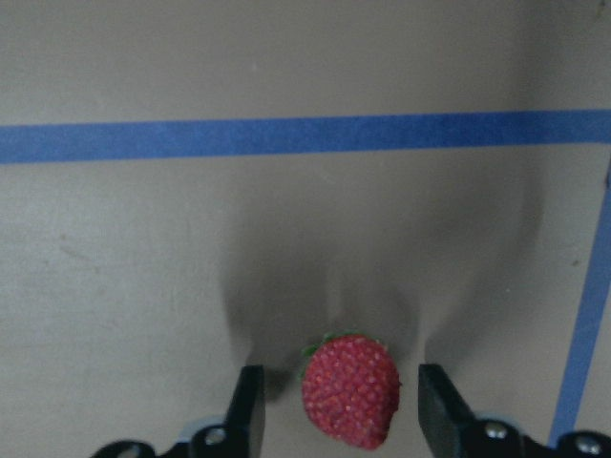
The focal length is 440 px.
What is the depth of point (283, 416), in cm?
16.3
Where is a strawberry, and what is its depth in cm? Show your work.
Position in the image: (350, 384)
Opposite edges: (301, 385), (398, 394)
Size in pixels = sqrt((398 - 301)^2 + (394 - 385)^2) = 97 px
Real size ≈ 3.1 cm
Distance from the camera = focal length * real size / size in pixels = 440 * 3.1 / 97 = 14.1 cm
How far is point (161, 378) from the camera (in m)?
0.152
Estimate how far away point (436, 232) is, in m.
0.144
